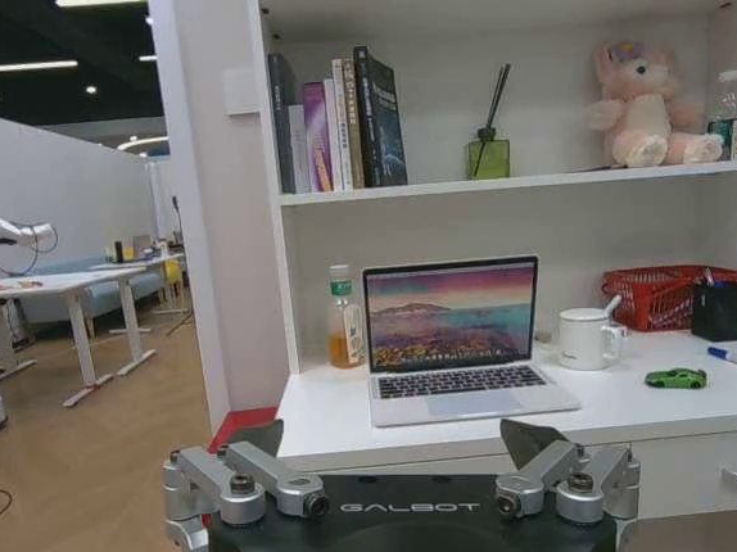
The range from the camera to the small bottle at (347, 352) is 999 mm.
The camera depth at the tiny green toy car is 784 mm.
The camera sees the laptop at (450, 326) at a depth of 897 mm.
Of the red basket and the white mug, the more remote from the camera is the red basket.
